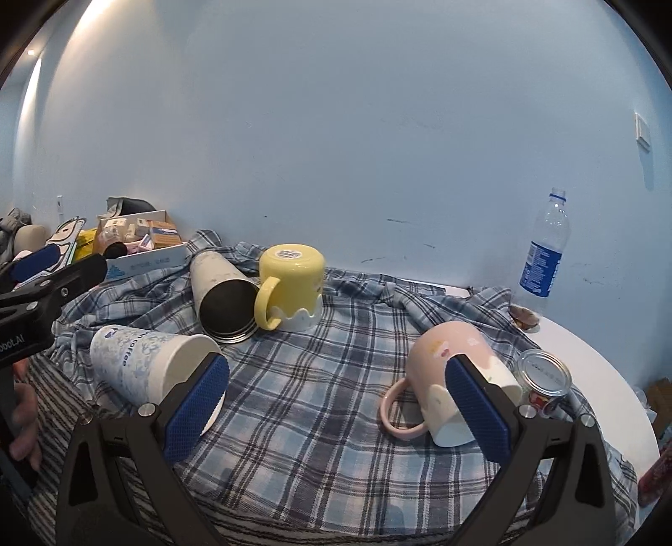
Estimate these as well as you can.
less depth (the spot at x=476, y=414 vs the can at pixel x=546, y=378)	the spot at x=476, y=414
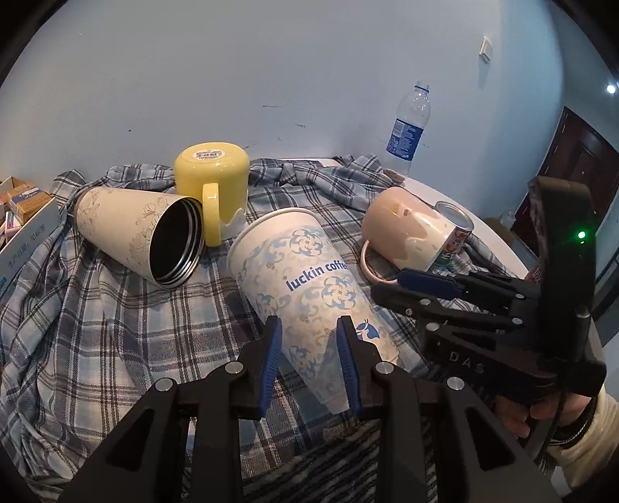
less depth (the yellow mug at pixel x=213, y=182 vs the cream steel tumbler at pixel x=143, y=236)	the cream steel tumbler
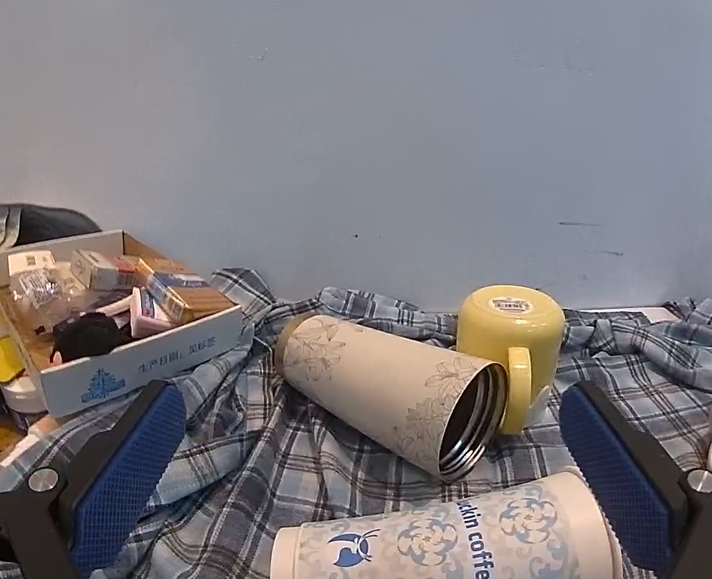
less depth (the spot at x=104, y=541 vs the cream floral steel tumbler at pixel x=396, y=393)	the spot at x=104, y=541
